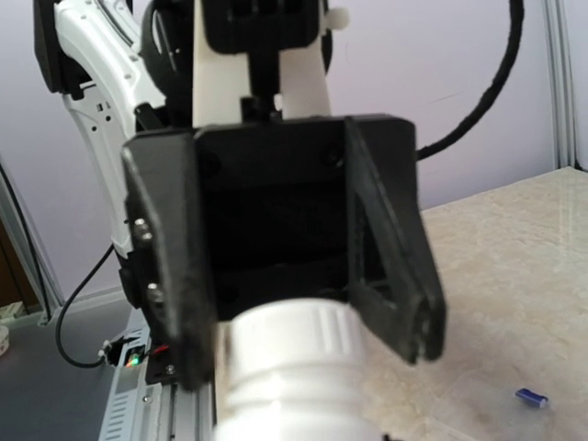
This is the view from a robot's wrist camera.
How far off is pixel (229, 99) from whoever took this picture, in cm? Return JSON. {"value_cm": 15.9}
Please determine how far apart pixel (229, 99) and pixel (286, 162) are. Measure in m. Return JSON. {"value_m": 0.033}
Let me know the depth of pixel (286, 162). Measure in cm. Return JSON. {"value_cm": 14.7}
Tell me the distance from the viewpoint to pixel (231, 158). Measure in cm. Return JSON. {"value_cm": 14.4}
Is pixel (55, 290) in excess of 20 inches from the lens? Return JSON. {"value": true}
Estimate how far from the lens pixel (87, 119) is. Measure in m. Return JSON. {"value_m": 0.448}
